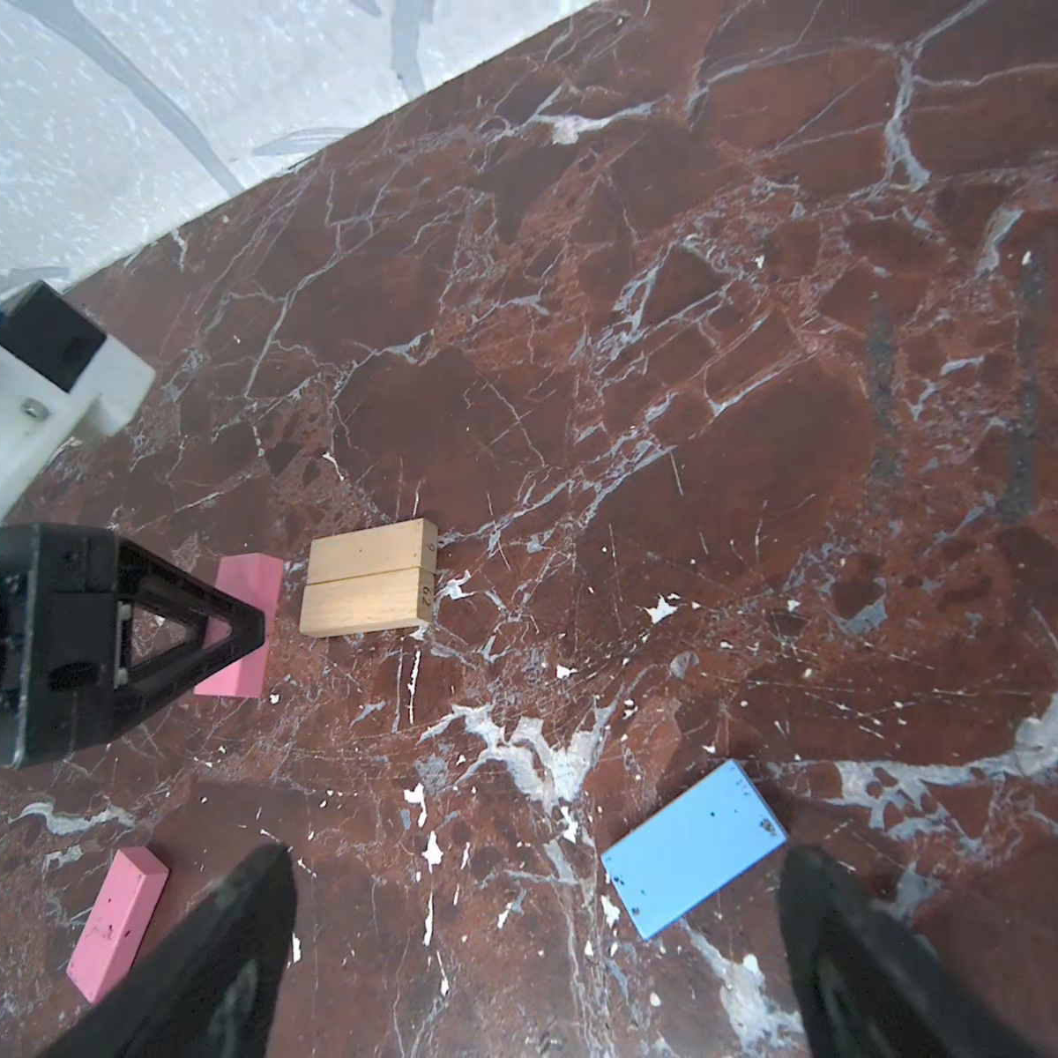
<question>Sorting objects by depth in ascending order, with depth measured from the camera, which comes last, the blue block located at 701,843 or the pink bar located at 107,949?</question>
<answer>the pink bar</answer>
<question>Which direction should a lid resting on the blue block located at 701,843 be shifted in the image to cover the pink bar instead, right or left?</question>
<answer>left</answer>
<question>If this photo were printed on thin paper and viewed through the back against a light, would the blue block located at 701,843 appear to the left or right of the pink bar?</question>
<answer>left</answer>
